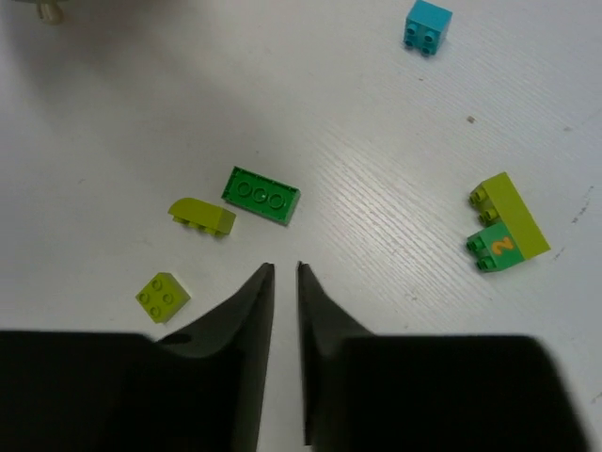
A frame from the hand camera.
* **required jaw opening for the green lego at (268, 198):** 3 cm.
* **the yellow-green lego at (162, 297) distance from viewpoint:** 31 cm.
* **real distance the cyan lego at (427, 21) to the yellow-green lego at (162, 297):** 32 cm.
